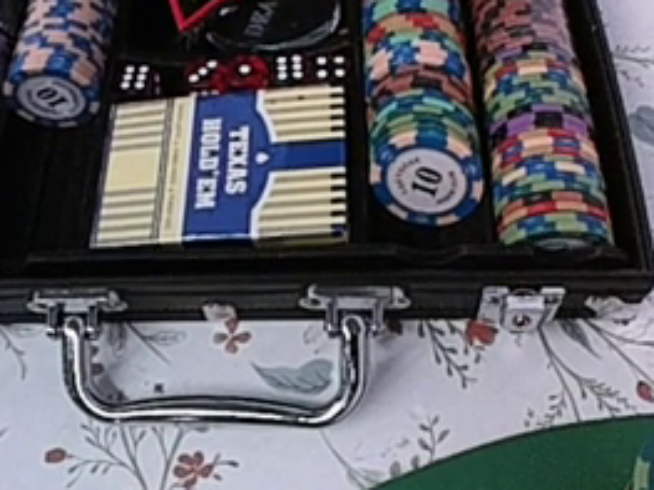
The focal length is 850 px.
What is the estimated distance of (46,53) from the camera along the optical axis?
0.313 m

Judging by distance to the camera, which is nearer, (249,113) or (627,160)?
(627,160)

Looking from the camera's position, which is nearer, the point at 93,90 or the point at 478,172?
the point at 478,172

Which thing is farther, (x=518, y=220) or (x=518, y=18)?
(x=518, y=18)

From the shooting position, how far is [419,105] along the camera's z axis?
0.948 feet

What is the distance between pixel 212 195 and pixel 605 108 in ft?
0.474

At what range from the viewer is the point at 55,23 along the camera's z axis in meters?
0.321

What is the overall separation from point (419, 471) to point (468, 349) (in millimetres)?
47

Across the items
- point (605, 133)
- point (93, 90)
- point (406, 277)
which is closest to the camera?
point (406, 277)

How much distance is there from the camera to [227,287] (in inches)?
10.79

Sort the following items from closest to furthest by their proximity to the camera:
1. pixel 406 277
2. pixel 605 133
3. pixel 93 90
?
pixel 406 277, pixel 605 133, pixel 93 90

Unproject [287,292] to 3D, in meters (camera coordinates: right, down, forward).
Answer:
(-0.013, 0.015, 0.277)

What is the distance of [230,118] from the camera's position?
0.311 meters

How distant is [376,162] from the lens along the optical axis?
294 mm

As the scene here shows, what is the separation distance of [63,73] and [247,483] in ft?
0.557

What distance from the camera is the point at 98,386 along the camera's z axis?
11.46 inches

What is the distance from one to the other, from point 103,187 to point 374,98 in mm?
103

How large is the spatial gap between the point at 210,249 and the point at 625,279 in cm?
13.6

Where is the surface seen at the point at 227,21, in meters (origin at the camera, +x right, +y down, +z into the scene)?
(-0.041, -0.097, 0.356)

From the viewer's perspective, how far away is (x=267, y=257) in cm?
27.1

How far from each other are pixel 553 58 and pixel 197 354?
0.166 meters

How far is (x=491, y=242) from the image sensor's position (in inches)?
11.32

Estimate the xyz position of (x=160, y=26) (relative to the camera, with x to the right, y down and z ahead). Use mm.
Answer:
(-70, -96, 356)
